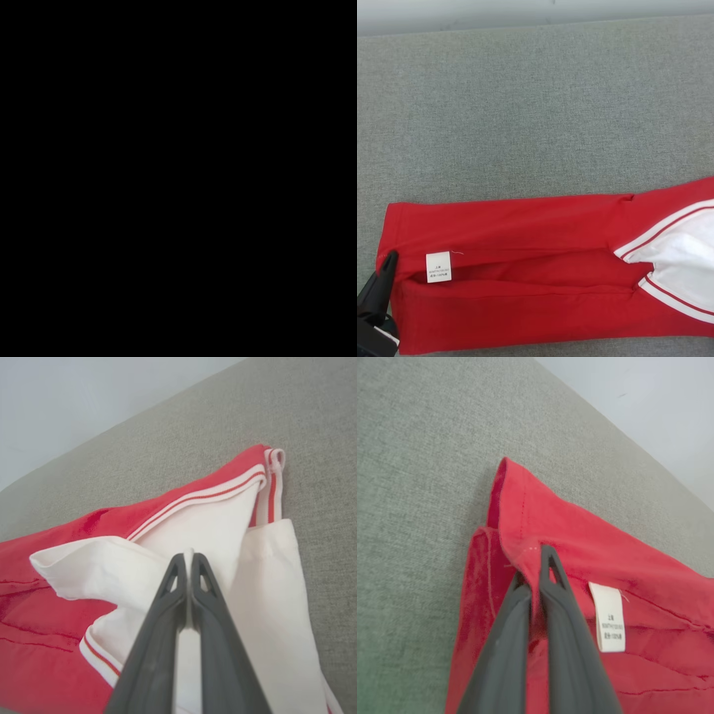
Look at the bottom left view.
1. How much distance lies between the white cloth at (103, 570) and the surface at (328, 384), point to point?
It comes to 20.9 cm.
2. which one closer to camera, the white cloth at (103, 570) or the surface at (205, 441)?
The nearer one is the white cloth at (103, 570).
3. Find the distance between the surface at (192, 449) and the camera.
That's 22.2 cm.
4. Please tell me the depth of the surface at (94, 414) as seen from the camera.
Estimated at 57.2 cm.
5. What is the distance between the camera and the surface at (1, 477)?
About 82.4 cm from the camera.
6. How far from the camera would you say the surface at (320, 411) is?
Somewhere near 16.3 cm.
7. Tell me the distance between the camera and the surface at (328, 384).
17.3 cm or so.
8. How far from the surface at (205, 441) is the surface at (320, 411)?
approx 9.4 cm
